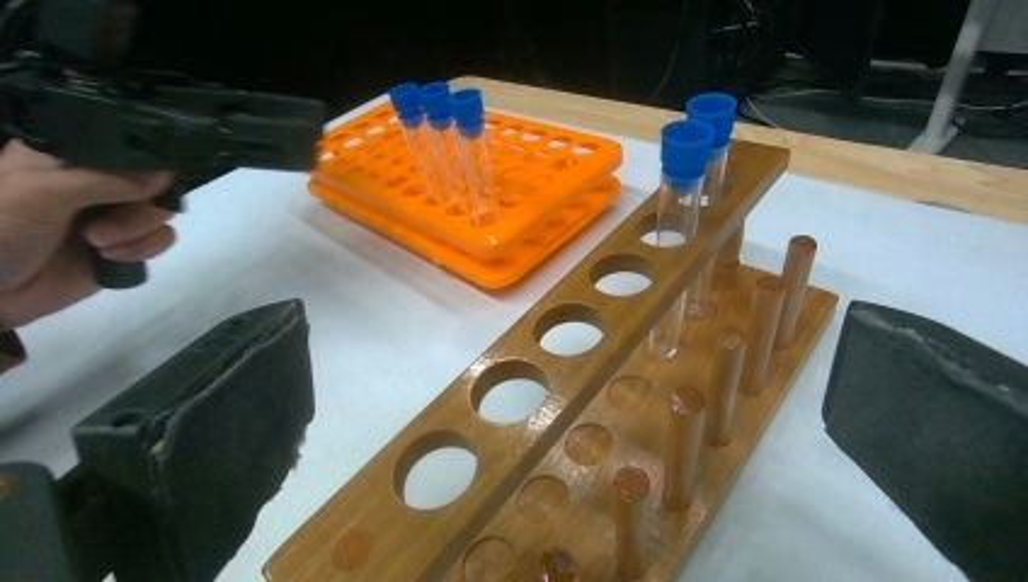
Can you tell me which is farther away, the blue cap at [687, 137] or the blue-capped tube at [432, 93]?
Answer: The blue-capped tube.
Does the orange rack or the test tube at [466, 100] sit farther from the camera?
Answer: The orange rack.
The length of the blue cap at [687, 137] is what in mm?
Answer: Roughly 20 millimeters.
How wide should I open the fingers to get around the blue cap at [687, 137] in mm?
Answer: Roughly 14 millimeters.
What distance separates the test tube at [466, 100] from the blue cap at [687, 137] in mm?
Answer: Roughly 112 millimeters.
